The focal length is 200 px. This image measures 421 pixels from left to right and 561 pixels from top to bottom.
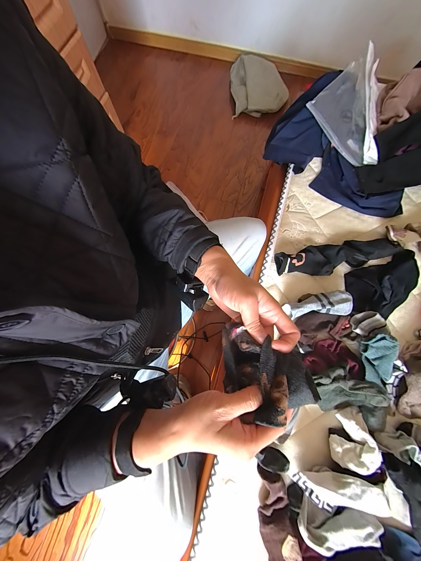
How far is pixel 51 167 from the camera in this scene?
144mm

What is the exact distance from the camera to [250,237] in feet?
1.83

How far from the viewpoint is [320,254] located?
0.54m

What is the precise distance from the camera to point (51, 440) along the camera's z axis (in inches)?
10.04

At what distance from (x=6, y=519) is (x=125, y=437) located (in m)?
0.12

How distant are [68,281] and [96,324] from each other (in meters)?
0.04

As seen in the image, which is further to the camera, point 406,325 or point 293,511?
point 406,325

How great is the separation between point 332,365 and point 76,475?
48.5 centimetres

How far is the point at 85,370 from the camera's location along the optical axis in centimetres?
22.2

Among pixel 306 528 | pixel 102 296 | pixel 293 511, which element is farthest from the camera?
pixel 293 511

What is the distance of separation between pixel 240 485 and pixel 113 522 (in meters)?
0.73

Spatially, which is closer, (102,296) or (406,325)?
(102,296)

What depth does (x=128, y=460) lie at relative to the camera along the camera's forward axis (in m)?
0.22

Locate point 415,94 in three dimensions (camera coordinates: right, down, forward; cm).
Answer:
(56.9, -51.8, 55.9)

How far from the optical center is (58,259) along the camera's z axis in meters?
0.17

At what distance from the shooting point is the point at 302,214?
1.953ft

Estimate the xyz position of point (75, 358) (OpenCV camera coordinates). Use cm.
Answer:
(-13.8, 8.0, 20.6)

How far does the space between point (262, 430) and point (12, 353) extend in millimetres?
232

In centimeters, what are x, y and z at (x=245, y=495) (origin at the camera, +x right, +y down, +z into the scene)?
(7.2, 45.0, 42.0)

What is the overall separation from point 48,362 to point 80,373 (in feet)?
0.13

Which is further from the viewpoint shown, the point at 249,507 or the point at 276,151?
the point at 276,151

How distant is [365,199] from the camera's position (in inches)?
22.38

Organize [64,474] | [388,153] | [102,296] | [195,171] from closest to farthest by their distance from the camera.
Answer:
[102,296]
[64,474]
[388,153]
[195,171]
